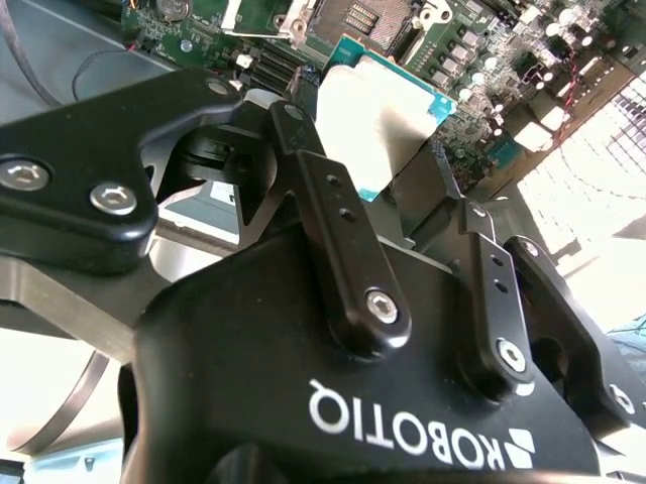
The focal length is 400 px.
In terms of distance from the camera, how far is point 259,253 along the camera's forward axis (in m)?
0.07

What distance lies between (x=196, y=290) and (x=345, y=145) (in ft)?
0.29

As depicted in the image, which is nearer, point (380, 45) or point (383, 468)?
point (383, 468)

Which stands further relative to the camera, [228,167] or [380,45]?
[380,45]

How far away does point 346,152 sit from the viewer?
5.35 inches

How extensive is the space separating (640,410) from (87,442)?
0.34 metres

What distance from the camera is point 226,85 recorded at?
0.318 feet

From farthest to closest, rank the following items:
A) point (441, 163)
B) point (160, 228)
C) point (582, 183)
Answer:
point (582, 183) > point (160, 228) > point (441, 163)

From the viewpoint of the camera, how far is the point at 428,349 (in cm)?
6.8

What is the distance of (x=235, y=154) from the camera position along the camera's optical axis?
0.320 feet

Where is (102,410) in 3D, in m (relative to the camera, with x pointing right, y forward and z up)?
(-0.166, 0.299, -0.128)

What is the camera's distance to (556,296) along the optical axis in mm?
97

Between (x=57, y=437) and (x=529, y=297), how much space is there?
333 mm

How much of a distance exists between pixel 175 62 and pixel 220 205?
0.439 ft

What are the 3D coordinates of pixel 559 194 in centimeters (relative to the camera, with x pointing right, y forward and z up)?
(16.4, 27.5, 3.2)

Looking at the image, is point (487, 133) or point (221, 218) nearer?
point (221, 218)

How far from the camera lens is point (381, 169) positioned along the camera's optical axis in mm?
143

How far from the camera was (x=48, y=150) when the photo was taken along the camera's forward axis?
0.06 metres

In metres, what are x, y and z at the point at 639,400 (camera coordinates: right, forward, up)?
(0.064, 0.081, -0.032)

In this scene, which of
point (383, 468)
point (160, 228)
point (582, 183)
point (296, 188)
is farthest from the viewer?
point (582, 183)

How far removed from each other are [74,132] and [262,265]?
0.04 m

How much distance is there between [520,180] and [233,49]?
0.772 feet

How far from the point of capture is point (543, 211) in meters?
0.28
